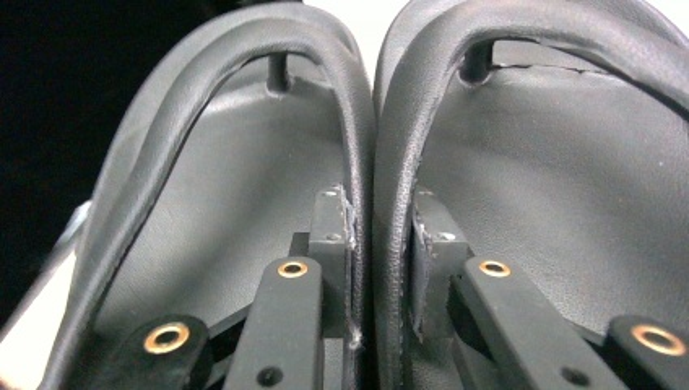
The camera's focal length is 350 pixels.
The spot at (267, 371) is at a depth of 5.0 cm.
The spot at (44, 329) has a depth from the camera of 39.9 cm.
The segment joining the spot at (44, 329) and the spot at (267, 371) has a length of 49.6 cm.
